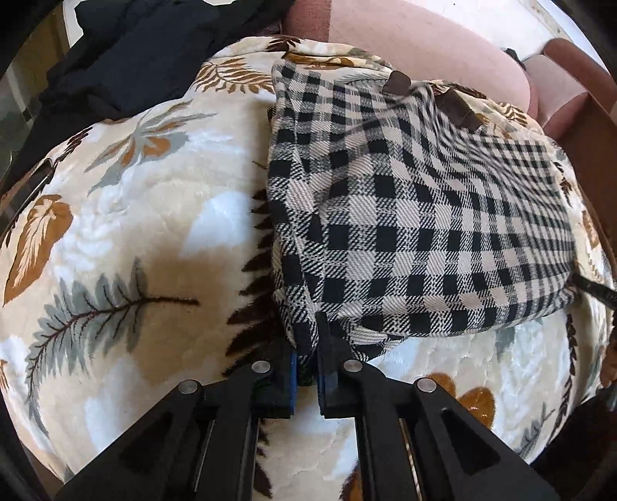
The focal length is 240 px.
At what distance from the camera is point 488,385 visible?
122mm

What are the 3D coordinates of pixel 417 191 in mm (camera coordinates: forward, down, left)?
(134, -41, -71)

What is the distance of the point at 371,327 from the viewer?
124 mm

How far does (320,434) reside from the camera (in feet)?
0.344

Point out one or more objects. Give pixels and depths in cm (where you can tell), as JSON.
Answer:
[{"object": "dark garment", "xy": [127, 50]}, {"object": "black-and-cream checked garment", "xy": [405, 216], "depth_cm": 12.9}, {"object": "leaf-patterned blanket", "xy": [127, 239], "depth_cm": 14.1}]

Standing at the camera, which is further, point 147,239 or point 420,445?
point 147,239

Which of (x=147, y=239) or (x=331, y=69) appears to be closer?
(x=147, y=239)

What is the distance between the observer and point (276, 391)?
2.75 inches

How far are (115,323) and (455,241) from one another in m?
0.241

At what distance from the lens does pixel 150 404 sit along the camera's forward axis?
3.94 inches

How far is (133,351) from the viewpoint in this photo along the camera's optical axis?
0.367 feet

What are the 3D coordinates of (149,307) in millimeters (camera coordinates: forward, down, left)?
(125, 32, 99)

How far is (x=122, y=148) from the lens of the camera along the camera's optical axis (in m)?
0.186

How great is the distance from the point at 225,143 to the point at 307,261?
149 mm

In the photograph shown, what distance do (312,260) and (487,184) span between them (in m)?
0.187

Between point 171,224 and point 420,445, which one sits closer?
point 420,445

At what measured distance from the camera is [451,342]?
137 millimetres

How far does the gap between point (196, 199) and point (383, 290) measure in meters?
0.142
